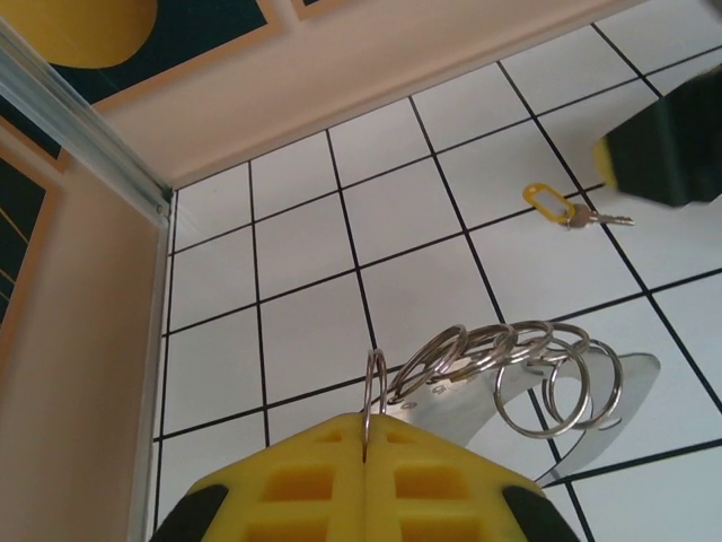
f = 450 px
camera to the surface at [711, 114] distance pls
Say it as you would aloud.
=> Twenty-one centimetres
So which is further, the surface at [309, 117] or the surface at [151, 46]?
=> The surface at [309, 117]
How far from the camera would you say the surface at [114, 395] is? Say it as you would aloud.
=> Forty-one centimetres
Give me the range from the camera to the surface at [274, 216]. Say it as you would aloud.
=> Forty-seven centimetres
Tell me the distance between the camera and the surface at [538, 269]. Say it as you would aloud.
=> Thirty-five centimetres
